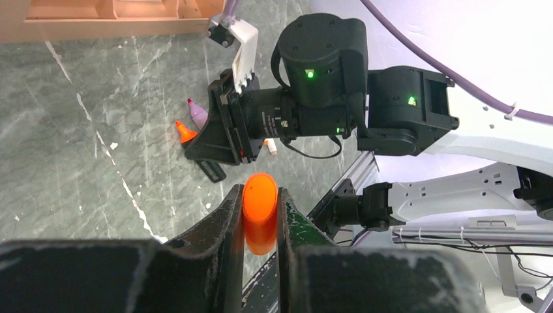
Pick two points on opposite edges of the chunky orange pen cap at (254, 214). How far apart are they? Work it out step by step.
Real size ~ 1.2 cm
Opposite edges: (242, 214), (276, 214)
Size in the image = 276 - 242 = 34 px
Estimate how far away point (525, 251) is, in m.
0.70
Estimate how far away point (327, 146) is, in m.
0.66
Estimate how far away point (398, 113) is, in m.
0.25
